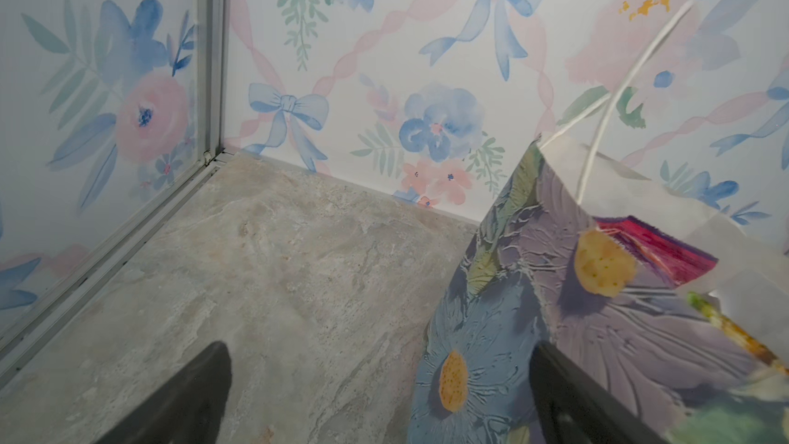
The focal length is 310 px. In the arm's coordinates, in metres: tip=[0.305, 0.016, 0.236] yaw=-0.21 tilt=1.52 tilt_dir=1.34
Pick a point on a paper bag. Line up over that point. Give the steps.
Paper bag: pixel (595, 328)
Where the gripper would land: below the image
Gap right in the image ≈ 0.091 m
Gap up in the image ≈ 0.024 m
Image right, in the arm's axes = (cos(yaw), sin(yaw)) = (cos(-0.21), sin(-0.21)) = (0.978, -0.208)
Image up, in the arm's axes = (-sin(yaw), cos(yaw)) = (0.208, 0.978)
Move = gap right × image right + gap up × image up = 0.091 × (0.978, -0.208) + 0.024 × (0.208, 0.978) = (0.094, 0.005) m
Goal = tip + move = (0.305, 0.016) + (0.094, 0.005) = (0.399, 0.021) m
Distance to move = √(0.094² + 0.005²) = 0.094 m
Lined up to begin with (within 0.02 m)? 0.094 ≥ 0.02, so no
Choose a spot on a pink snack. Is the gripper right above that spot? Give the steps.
Pink snack: pixel (653, 251)
Where the gripper would land: below the image
Gap right in the image ≈ 0.206 m
Gap up in the image ≈ 0.111 m
Image right, in the arm's axes = (cos(yaw), sin(yaw)) = (cos(-0.21), sin(-0.21)) = (0.978, -0.208)
Image up, in the arm's axes = (-sin(yaw), cos(yaw)) = (0.208, 0.978)
Move = gap right × image right + gap up × image up = 0.206 × (0.978, -0.208) + 0.111 × (0.208, 0.978) = (0.225, 0.066) m
Goal = tip + move = (0.305, 0.016) + (0.225, 0.066) = (0.530, 0.082) m
Distance to move = √(0.225² + 0.066²) = 0.234 m
Lined up (within 0.02 m)? 0.234 ≥ 0.02, so no
